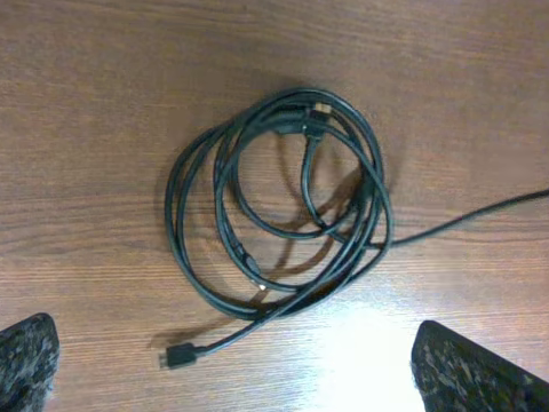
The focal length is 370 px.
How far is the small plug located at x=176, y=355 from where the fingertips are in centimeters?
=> 20.5 centimetres
